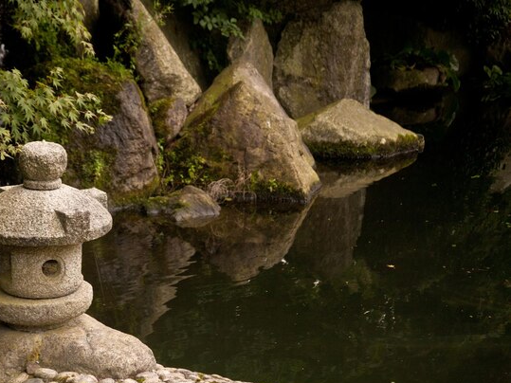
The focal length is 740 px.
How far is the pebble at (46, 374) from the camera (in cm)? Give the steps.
Opposite edges: (34, 371), (56, 376)
True span ≈ 15.8 cm
Apparent span = √((56 - 34)² + (376 - 371)²) = 23 px
Depth = focal length · true span / apparent span = 740 · 15.8 / 23 = 508.3 cm
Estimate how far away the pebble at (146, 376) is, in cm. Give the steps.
Opposite edges: (136, 376), (158, 375)
True span ≈ 15.9 cm
Apparent span = √((158 - 136)² + (376 - 375)²) = 22 px
Depth = focal length · true span / apparent span = 740 · 15.9 / 22 = 534.8 cm
